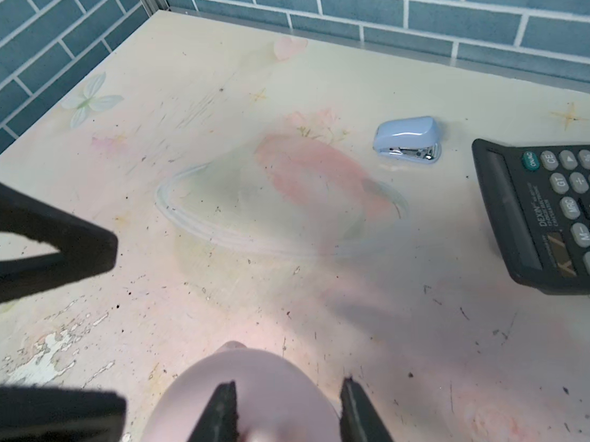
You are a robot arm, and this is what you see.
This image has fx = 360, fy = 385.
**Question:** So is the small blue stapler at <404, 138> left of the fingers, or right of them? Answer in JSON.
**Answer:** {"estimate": "right"}

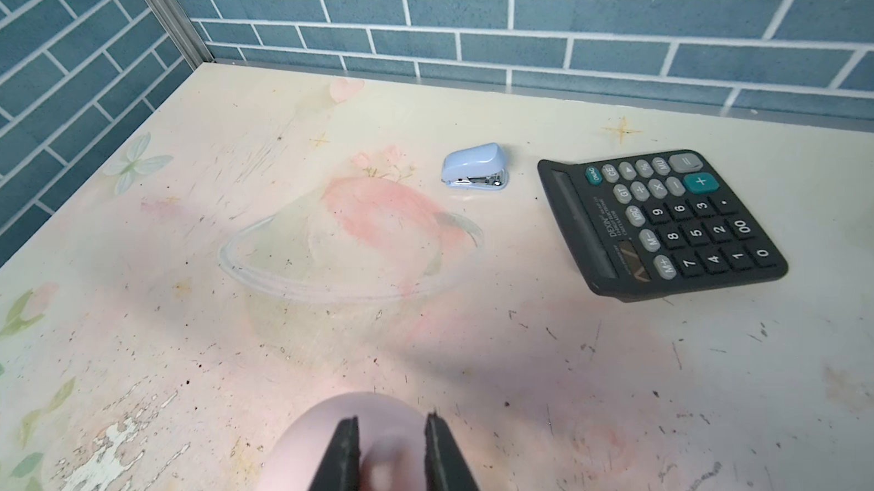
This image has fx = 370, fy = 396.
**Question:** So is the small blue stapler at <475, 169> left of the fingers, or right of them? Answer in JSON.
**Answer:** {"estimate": "right"}

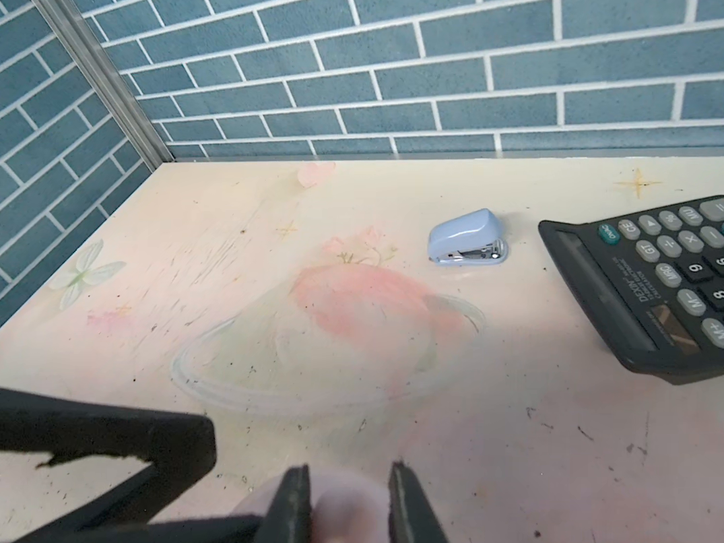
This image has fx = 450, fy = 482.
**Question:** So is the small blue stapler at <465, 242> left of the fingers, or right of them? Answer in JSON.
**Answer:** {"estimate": "right"}

